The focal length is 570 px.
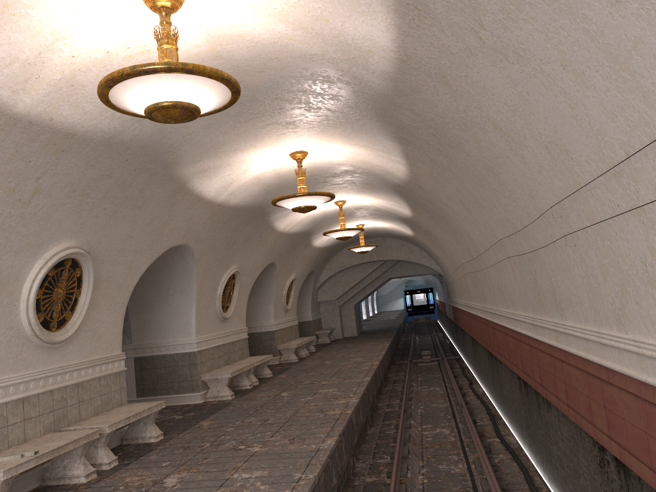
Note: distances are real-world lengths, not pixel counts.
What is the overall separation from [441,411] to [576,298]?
9187mm

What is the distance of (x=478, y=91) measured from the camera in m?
4.08

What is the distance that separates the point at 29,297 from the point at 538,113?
5.40 metres

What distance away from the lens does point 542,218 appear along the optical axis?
478 cm

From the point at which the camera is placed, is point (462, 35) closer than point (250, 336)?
Yes

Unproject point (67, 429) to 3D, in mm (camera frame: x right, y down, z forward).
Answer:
(-3033, 2138, 6617)

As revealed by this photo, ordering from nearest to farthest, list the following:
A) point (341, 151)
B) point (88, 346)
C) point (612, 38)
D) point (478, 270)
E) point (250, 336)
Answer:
1. point (612, 38)
2. point (88, 346)
3. point (341, 151)
4. point (478, 270)
5. point (250, 336)

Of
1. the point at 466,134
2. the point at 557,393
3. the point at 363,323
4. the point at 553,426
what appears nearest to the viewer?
the point at 466,134

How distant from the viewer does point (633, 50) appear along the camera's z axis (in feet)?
7.38

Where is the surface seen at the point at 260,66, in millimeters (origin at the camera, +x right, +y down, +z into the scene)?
(-664, -1760, 5583)

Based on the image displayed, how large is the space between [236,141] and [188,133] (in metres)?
0.98

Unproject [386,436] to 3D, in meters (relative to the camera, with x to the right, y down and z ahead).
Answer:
(1.12, 3.64, 10.84)

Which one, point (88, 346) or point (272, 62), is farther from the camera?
point (88, 346)

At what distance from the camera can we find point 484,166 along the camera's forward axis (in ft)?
18.2

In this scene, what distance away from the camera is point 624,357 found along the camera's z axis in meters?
3.67

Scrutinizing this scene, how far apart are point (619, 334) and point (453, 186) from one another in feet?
13.5

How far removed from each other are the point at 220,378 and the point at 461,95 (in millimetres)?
8058

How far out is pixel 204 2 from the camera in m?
4.33

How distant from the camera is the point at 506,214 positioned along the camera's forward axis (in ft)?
19.8

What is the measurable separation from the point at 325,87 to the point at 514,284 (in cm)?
353

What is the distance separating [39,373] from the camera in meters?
6.39

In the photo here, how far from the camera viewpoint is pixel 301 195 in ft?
27.6

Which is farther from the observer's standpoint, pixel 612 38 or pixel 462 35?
pixel 462 35
